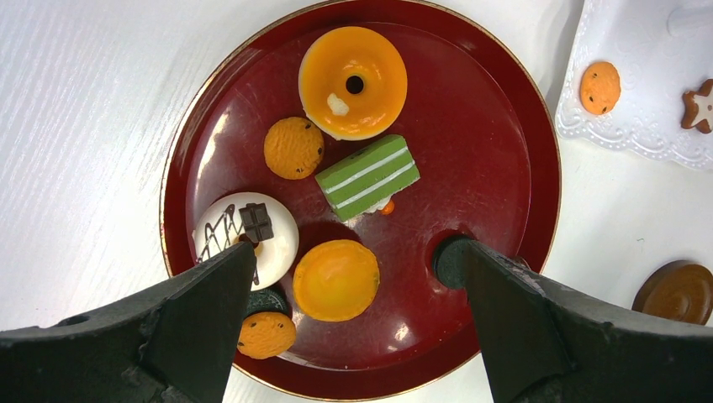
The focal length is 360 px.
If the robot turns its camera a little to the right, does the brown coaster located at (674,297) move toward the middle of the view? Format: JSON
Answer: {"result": "yes"}
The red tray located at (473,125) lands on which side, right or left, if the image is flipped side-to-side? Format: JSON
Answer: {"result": "left"}
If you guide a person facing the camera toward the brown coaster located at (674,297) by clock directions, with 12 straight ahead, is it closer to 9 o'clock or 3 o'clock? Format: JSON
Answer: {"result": "9 o'clock"}
